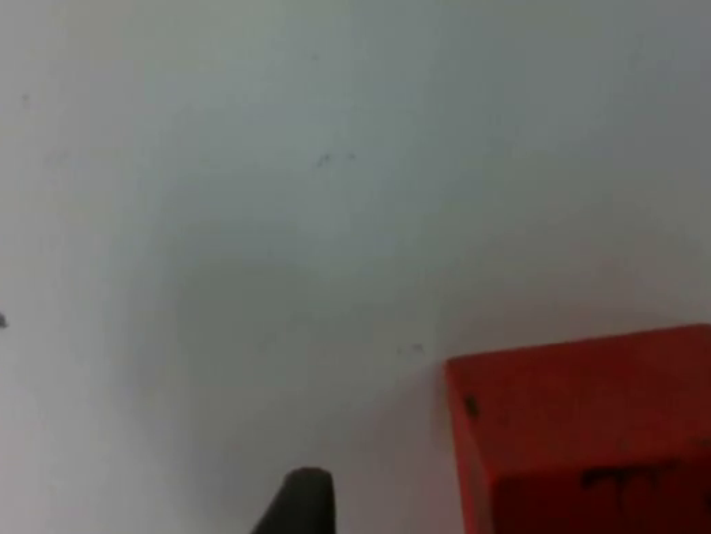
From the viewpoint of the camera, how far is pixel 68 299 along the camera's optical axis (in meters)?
0.146

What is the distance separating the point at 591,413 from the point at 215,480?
72 millimetres

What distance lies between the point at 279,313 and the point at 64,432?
4.4 cm

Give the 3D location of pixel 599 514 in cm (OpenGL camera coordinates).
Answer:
(2.9, -3.0, -9.8)

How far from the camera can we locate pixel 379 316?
146mm

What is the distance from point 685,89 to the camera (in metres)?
0.140

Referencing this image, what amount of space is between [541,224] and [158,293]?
2.66 inches

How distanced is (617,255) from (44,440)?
0.351ft

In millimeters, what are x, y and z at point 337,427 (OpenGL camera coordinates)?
(-3, -29, -149)

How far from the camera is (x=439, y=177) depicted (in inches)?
5.61

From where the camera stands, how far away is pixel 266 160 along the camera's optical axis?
5.61 inches

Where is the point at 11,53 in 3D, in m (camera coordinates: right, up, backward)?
(-0.056, 0.035, -0.140)

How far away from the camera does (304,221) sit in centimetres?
14.4

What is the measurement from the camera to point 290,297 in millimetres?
146

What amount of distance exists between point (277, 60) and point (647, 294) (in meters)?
0.075

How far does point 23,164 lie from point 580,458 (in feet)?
0.335

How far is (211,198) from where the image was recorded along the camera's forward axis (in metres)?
0.143

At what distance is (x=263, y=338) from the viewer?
0.147 m
